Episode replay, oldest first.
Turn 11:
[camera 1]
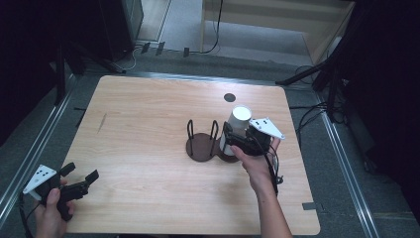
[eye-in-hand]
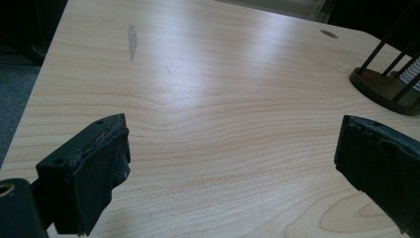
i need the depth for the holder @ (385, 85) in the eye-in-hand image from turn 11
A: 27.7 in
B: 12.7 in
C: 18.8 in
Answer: B
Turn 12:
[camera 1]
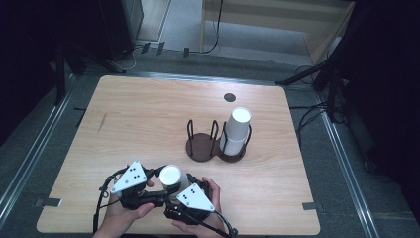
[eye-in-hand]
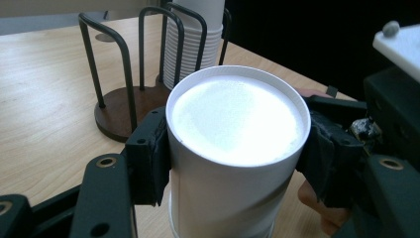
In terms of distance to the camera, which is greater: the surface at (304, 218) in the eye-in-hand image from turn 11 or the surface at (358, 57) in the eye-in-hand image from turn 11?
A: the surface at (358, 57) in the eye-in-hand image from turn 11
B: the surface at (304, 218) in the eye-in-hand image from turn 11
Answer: A
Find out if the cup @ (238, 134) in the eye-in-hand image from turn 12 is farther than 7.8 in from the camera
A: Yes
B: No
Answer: B
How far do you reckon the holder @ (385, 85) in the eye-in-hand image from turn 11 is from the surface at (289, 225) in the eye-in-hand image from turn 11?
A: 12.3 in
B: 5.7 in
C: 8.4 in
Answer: A
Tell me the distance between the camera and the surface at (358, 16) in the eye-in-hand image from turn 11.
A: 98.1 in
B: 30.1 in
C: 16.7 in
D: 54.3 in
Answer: D
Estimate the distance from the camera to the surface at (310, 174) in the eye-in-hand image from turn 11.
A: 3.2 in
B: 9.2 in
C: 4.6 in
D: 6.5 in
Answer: D
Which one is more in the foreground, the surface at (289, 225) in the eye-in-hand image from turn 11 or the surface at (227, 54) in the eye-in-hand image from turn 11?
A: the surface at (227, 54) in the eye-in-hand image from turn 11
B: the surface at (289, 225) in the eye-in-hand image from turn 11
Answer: B
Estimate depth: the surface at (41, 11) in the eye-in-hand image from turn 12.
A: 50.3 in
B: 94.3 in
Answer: A
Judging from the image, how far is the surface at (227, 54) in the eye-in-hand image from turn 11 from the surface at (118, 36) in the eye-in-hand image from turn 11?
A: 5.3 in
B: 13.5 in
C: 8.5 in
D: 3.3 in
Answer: A
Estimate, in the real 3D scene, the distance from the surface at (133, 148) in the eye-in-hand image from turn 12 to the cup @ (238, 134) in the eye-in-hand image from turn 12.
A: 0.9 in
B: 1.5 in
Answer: B
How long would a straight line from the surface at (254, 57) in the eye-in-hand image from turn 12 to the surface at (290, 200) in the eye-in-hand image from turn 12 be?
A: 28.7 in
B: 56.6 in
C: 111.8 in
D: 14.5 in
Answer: D
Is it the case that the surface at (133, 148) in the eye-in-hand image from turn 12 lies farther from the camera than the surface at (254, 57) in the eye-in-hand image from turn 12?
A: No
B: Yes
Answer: A
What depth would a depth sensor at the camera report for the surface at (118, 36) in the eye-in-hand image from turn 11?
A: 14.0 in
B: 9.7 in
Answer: B
